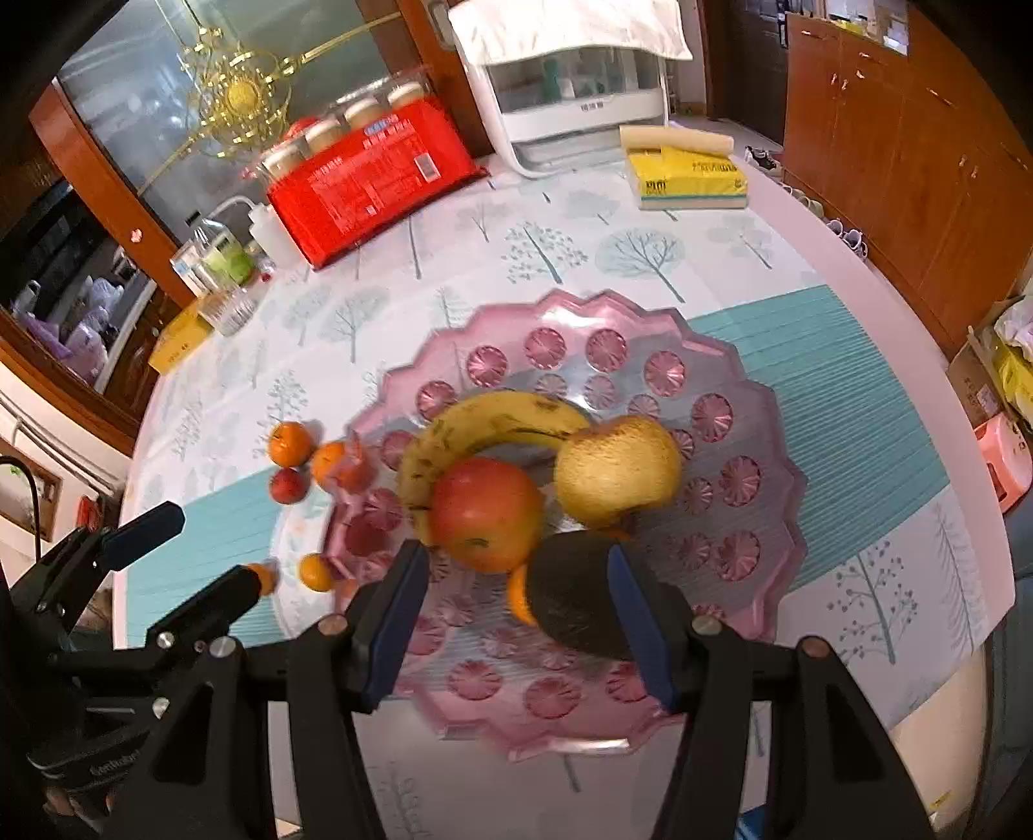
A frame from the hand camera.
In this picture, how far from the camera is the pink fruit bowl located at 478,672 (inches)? Its depth is about 7.4 inches.
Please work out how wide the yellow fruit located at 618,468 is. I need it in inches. roughly 1.8 inches
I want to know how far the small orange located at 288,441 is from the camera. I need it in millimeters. It's about 315 millimeters away.
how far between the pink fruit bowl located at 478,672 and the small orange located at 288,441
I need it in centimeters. They're about 25.8 centimeters apart.
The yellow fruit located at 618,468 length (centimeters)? My estimate is 7.1 centimeters.
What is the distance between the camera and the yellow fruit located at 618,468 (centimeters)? I'd estimate 19.2 centimeters.
